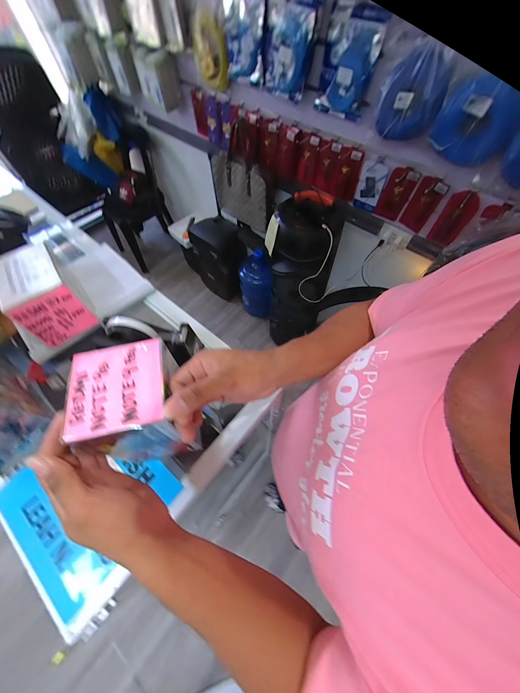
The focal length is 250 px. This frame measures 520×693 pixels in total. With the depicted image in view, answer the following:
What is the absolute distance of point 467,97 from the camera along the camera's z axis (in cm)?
59.2

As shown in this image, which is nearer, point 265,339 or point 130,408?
point 130,408

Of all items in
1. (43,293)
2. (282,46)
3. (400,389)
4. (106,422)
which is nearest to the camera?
(400,389)

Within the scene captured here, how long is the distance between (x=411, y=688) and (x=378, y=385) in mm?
190

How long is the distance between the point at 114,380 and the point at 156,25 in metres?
1.238

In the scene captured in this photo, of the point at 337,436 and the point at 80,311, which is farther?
the point at 80,311

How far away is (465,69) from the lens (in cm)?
57.1

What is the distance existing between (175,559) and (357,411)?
0.731 feet

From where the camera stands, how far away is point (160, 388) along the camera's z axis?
261 millimetres

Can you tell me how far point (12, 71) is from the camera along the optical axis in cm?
122.5

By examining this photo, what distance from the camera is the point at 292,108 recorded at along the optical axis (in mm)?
862

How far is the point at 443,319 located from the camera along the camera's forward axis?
22.1 centimetres

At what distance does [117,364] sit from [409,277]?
1079mm

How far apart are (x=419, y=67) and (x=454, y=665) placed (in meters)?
1.078

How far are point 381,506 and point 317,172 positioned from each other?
118.3cm

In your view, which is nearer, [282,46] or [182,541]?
[182,541]

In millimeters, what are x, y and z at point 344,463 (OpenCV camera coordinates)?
(79, 109, 234)

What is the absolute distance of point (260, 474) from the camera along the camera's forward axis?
4.114 feet

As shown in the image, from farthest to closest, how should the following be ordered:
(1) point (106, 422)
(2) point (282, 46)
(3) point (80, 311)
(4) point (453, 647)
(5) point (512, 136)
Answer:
(2) point (282, 46)
(5) point (512, 136)
(3) point (80, 311)
(1) point (106, 422)
(4) point (453, 647)

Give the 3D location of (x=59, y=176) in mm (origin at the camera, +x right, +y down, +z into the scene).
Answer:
(-1310, -1115, 1642)

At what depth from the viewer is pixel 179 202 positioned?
170.6cm

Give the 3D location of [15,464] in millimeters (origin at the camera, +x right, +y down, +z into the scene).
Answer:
(-374, 181, 384)

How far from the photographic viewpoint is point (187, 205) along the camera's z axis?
1698mm
